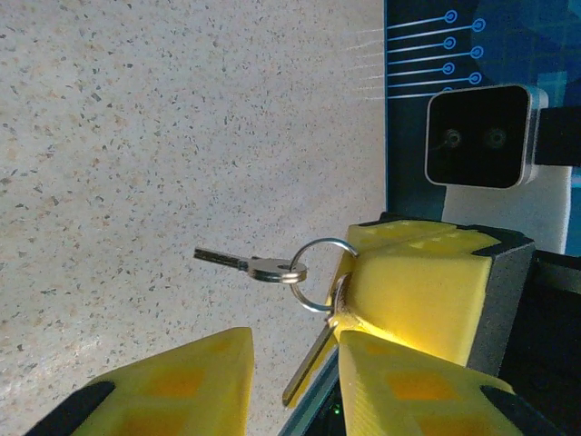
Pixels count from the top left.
Point (x=367, y=199) lies at roughly 0.548 m from the camera.
In this image, the depth of point (x=91, y=57) is roughly 0.175 m.
As the crow flies, point (x=532, y=31) to point (x=357, y=93) is 0.266 m.
